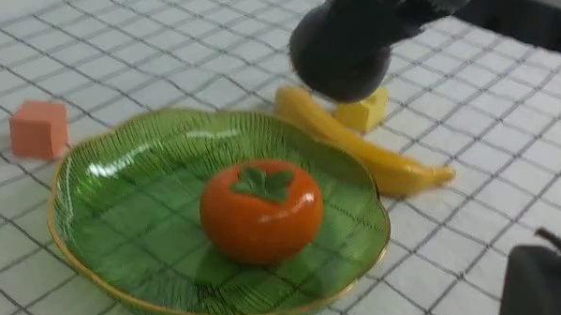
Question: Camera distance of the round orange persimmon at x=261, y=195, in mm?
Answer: The round orange persimmon at x=261, y=195 sits about 587 mm away.

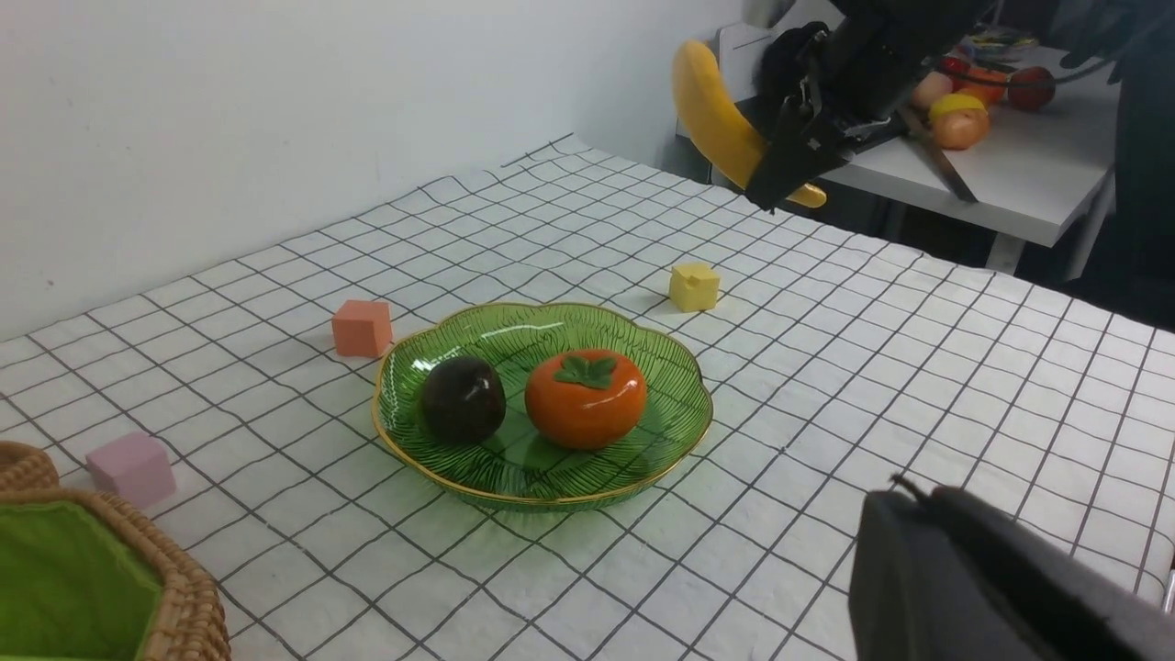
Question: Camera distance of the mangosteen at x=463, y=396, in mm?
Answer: The mangosteen at x=463, y=396 sits about 585 mm away.

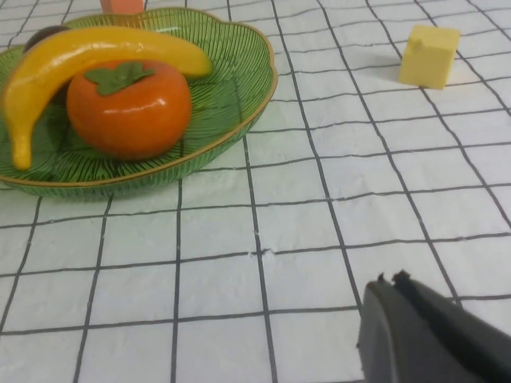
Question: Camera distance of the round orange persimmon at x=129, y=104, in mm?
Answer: The round orange persimmon at x=129, y=104 sits about 319 mm away.

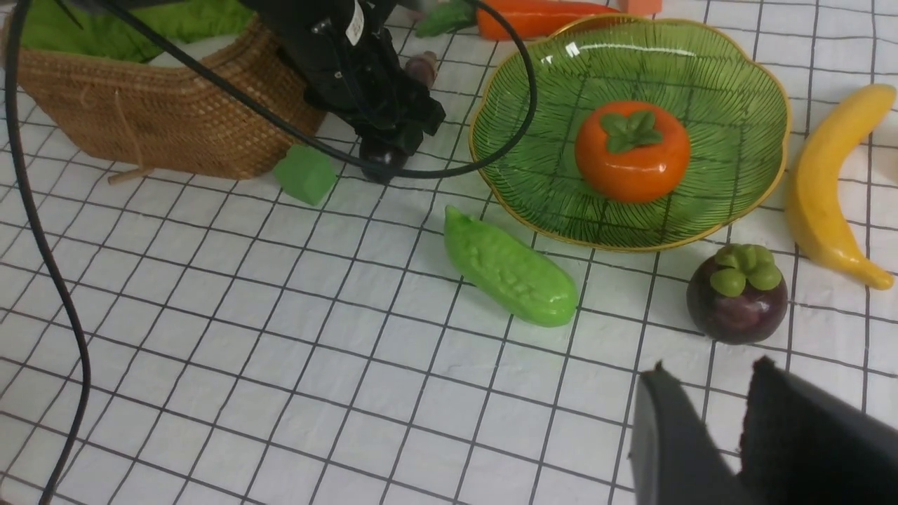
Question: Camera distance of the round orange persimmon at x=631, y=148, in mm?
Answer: The round orange persimmon at x=631, y=148 sits about 482 mm away.

